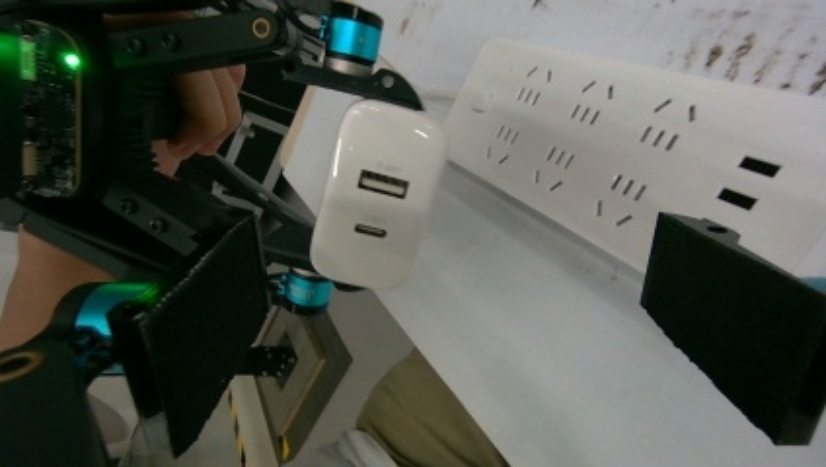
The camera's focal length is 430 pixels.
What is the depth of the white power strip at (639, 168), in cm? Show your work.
Physical size ~ 9.1 cm
Edge pixels: (623, 260), (658, 70)
Size in the image = sqrt((658 - 623)**2 + (260 - 70)**2) = 193 px
Depth = focal length * physical size / size in the image = 430 * 9.1 / 193 = 20.3 cm
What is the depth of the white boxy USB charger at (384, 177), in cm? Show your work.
Physical size ~ 4.8 cm
Edge pixels: (357, 284), (402, 107)
Size in the image = sqrt((402 - 357)**2 + (284 - 107)**2) = 183 px
Depth = focal length * physical size / size in the image = 430 * 4.8 / 183 = 11.3 cm
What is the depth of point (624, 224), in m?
0.194
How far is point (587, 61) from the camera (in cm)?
22.8
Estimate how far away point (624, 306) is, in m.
0.214
